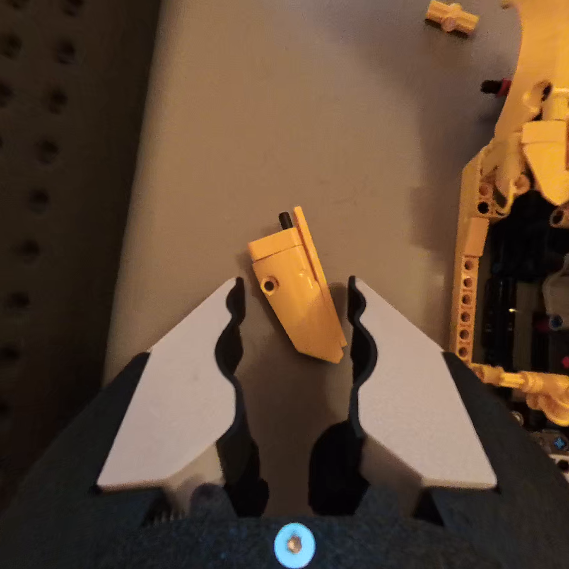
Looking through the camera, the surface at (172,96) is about 7 inches away.
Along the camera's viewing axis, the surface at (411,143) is 7 inches out.
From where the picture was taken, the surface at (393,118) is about 7 inches away.
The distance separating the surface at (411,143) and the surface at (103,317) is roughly 7 inches.
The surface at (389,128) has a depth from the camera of 7 inches.
